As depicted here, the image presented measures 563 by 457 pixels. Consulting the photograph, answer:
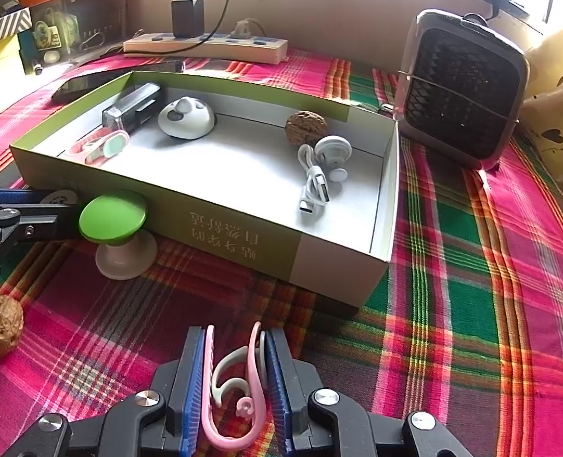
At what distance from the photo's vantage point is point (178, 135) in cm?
22.3

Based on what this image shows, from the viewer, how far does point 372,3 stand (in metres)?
0.42

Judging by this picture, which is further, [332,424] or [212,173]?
[212,173]

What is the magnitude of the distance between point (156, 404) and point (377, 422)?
5.8 cm

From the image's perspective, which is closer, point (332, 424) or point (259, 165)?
point (332, 424)

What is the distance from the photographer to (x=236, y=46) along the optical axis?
393mm

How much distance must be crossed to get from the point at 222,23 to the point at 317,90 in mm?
326

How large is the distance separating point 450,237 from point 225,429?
177mm

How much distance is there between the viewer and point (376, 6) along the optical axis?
0.42 m

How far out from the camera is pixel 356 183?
0.699 ft

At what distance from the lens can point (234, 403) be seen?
0.11 metres

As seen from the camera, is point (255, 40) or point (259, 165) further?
point (255, 40)

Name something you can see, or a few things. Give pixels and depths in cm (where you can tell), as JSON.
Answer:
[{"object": "pink ear-hook clip", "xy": [234, 396]}, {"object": "green-rimmed shallow box", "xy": [234, 240], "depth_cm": 14.1}, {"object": "green-topped knob", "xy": [115, 220], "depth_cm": 12.6}, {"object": "small grey heater", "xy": [463, 90], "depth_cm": 22.4}]

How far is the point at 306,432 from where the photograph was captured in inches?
2.68

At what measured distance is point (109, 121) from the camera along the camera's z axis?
0.20 metres

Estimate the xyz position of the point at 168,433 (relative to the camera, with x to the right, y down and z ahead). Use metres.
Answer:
(-0.026, 0.050, 0.063)

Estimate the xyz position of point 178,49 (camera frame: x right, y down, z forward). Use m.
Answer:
(-0.141, -0.271, 0.406)

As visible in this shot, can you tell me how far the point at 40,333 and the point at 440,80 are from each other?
1.076 ft
